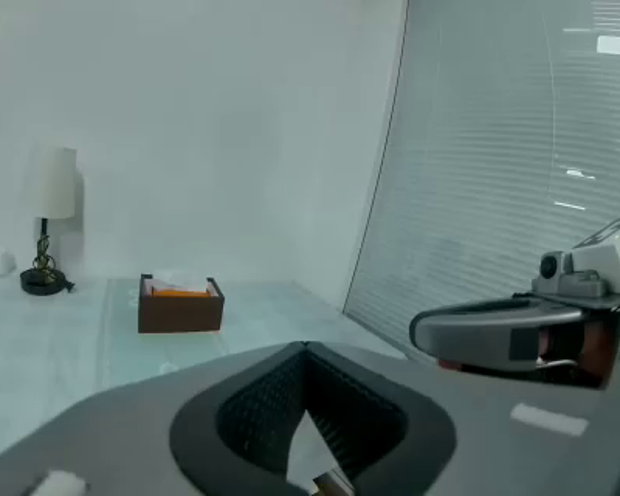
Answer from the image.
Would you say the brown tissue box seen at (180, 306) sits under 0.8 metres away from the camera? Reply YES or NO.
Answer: YES
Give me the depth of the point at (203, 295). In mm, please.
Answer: 542 millimetres
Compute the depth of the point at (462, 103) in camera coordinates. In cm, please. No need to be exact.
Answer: 60 centimetres
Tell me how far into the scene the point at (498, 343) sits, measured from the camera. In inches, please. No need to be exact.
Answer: 4 inches
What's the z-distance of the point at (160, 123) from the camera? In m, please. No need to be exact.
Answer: 0.60 metres
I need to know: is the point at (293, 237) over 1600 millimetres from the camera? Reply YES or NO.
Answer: NO
